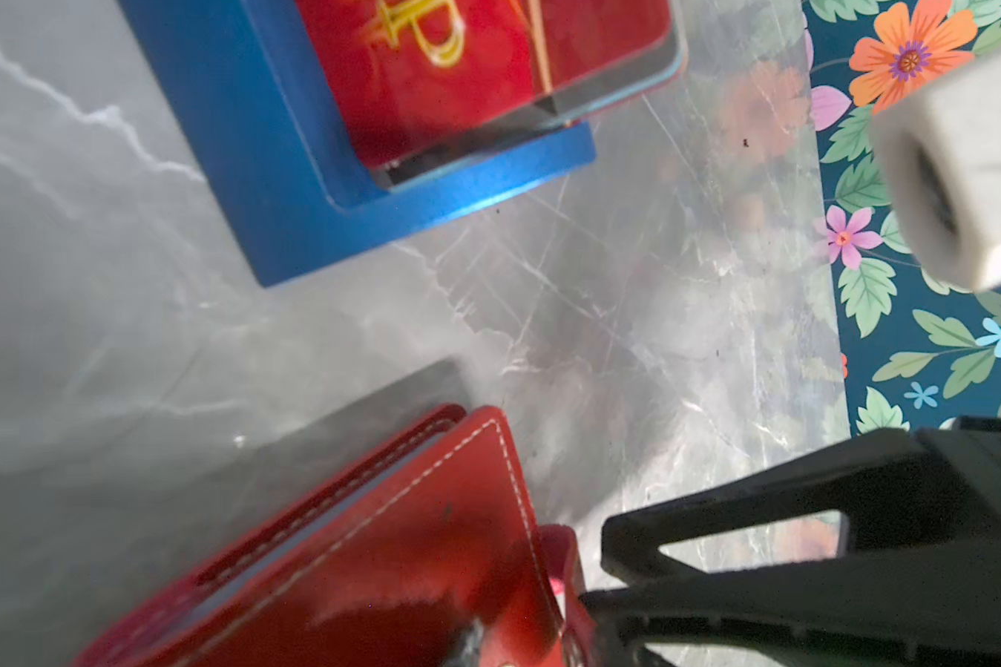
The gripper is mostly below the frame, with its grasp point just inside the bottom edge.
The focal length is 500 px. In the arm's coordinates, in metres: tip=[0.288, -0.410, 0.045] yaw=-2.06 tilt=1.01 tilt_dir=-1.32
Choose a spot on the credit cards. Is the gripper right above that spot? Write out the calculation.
Credit cards: at (407, 36)
Spot straight below the gripper: (450, 614)
Error right in the image ≈ -0.040 m
Error up in the image ≈ 0.091 m
Image right, in the arm's axes = (cos(yaw), sin(yaw)) = (cos(-2.06), sin(-2.06)) = (-0.470, -0.883)
Image up, in the arm's axes = (-sin(yaw), cos(yaw)) = (0.883, -0.470)
Move = error right × image right + error up × image up = -0.040 × (-0.470, -0.883) + 0.091 × (0.883, -0.470) = (0.099, -0.007) m
Goal = tip + move = (0.288, -0.410) + (0.099, -0.007) = (0.387, -0.417) m
Length of the move = √(0.099² + (-0.007)²) = 0.099 m
Lined up (within 0.02 m)? 0.099 ≥ 0.02, so no
